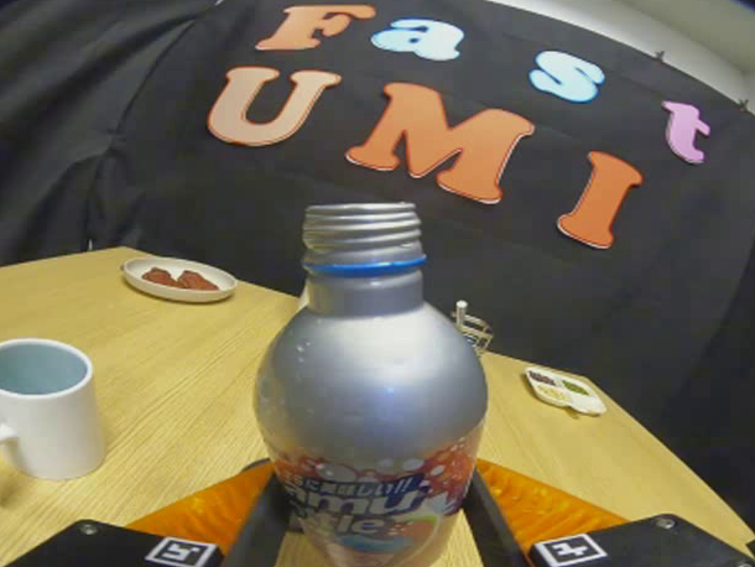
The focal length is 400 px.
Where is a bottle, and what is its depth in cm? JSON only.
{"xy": [370, 407], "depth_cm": 8.9}
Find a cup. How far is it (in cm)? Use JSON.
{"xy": [37, 407], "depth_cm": 15.2}
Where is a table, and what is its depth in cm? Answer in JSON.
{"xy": [181, 372], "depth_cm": 40.9}
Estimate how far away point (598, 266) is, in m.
0.79
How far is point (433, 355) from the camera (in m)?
0.10
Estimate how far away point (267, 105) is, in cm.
80.2
